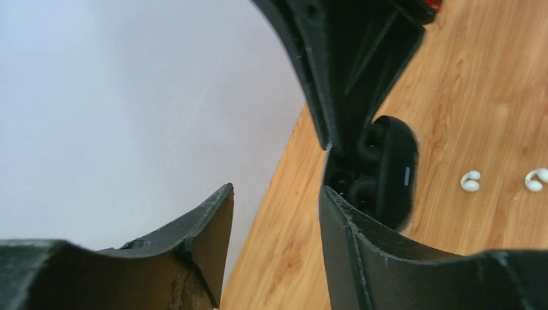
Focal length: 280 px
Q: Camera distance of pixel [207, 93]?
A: That's 54.7 centimeters.
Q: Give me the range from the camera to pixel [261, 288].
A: Roughly 54.2 centimeters.
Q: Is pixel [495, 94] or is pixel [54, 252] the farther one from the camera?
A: Farther: pixel [495, 94]
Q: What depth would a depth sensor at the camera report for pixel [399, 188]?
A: 13.9 centimeters from the camera.
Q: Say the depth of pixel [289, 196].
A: About 59.9 centimeters.
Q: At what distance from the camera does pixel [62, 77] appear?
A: Around 41.1 centimeters.
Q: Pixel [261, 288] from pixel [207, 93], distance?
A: It's about 39.4 centimeters.
